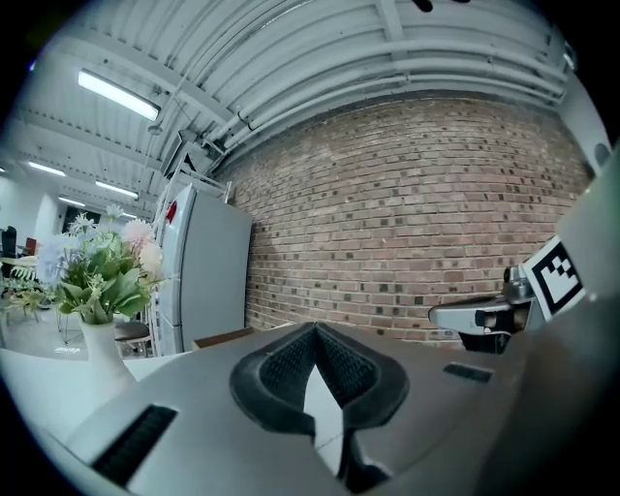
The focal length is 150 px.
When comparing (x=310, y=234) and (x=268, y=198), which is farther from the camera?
(x=268, y=198)

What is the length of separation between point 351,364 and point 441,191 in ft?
3.136

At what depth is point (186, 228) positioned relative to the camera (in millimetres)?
717

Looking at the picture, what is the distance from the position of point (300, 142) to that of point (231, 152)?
4.790 ft

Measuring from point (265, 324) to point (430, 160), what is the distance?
1580 mm

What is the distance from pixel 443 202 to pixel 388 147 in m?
0.498

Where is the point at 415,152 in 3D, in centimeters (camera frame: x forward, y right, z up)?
(70.4, 63.6, 60.7)

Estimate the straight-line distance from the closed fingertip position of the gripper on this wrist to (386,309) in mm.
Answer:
729

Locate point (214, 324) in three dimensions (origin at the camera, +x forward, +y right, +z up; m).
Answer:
(0.830, -0.668, -0.506)

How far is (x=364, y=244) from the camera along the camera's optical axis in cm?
79.0

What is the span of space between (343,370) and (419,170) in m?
1.018

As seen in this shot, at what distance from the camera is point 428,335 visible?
558 mm

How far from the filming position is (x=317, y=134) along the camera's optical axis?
1098 mm

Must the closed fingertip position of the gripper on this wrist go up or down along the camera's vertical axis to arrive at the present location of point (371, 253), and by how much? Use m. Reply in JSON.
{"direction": "up", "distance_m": 0.035}

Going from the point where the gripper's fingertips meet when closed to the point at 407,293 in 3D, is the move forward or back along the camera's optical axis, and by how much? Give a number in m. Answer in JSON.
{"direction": "forward", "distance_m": 0.539}

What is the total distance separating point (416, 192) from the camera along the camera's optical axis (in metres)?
0.687

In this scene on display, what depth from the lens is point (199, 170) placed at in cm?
190.0

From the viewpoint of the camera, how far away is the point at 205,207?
0.825m

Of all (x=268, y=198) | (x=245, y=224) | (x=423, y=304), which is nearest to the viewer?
(x=423, y=304)

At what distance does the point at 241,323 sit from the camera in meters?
1.030

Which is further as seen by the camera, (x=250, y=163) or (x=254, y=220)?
(x=250, y=163)

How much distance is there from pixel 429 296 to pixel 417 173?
68.2 cm

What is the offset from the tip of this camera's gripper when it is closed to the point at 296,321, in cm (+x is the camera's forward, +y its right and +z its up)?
(80.2, -11.2, -41.8)

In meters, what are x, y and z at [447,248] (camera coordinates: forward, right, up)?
(0.582, 0.670, 0.008)

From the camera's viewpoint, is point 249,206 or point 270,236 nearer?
point 270,236

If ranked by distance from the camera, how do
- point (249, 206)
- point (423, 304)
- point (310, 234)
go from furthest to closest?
point (249, 206), point (310, 234), point (423, 304)

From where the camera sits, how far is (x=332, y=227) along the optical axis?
897mm
